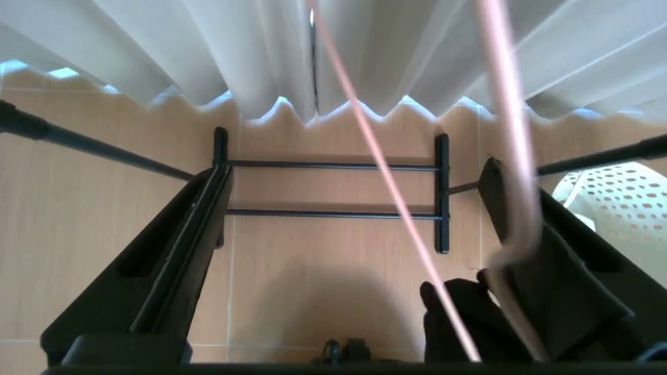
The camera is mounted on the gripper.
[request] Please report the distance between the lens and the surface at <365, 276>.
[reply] Approx. 1161 millimeters.
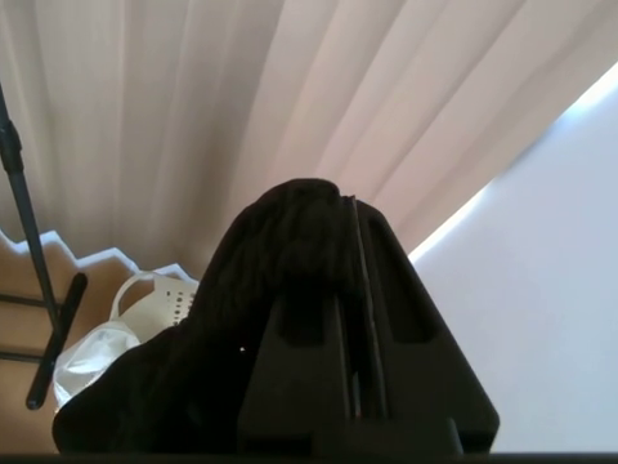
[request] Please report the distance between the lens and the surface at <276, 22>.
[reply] Approx. 737 millimeters.
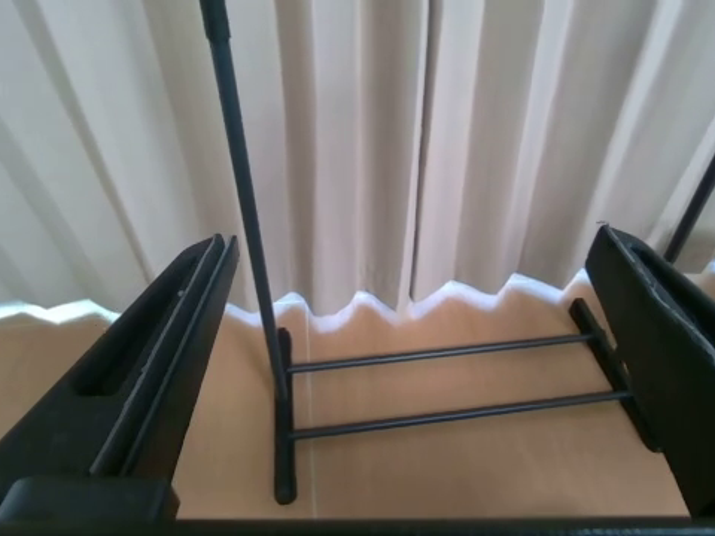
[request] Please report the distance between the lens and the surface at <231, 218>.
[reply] Approx. 1093 millimeters.
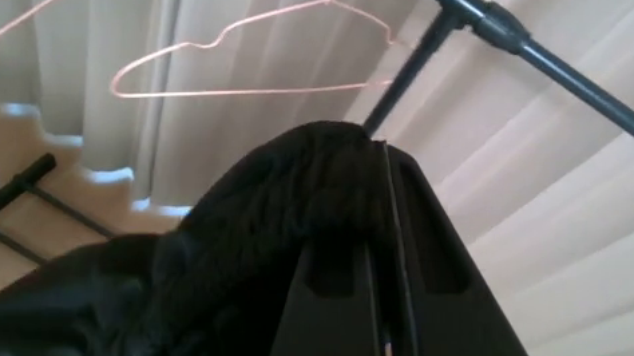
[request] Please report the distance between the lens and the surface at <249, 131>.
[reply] Approx. 1117 millimeters.
